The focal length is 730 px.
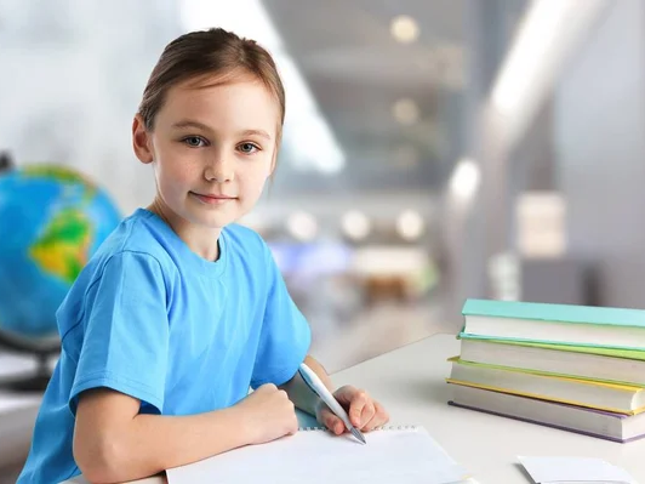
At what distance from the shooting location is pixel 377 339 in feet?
12.5

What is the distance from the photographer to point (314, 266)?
3899 millimetres

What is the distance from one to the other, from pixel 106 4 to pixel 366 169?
5.84 ft

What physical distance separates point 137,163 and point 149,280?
2.17m

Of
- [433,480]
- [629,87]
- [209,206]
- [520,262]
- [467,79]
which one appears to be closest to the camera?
[433,480]

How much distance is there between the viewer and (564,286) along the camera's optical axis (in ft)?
10.7

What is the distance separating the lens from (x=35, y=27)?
7.75 feet

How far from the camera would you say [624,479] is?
56 centimetres

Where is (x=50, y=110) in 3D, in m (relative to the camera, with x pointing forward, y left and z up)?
(2.41, 0.90, 0.43)

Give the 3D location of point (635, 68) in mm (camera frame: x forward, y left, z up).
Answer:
(2731, -1183, 654)

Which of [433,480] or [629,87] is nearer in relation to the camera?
[433,480]

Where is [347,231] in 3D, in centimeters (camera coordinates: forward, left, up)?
(393, -13, 6)

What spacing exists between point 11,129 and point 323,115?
1972 mm

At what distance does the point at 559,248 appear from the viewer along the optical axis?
3.80 m

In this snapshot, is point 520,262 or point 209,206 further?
point 520,262

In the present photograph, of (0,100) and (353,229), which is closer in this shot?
(0,100)

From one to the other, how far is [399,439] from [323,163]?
3337 mm

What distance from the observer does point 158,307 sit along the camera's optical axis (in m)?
0.63

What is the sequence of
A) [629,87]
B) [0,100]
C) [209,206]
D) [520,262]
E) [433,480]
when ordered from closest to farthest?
[433,480], [209,206], [0,100], [629,87], [520,262]

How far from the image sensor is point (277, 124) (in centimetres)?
76

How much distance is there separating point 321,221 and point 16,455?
2.32 metres

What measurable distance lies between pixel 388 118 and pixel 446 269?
0.89m

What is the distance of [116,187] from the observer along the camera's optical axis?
2624 mm
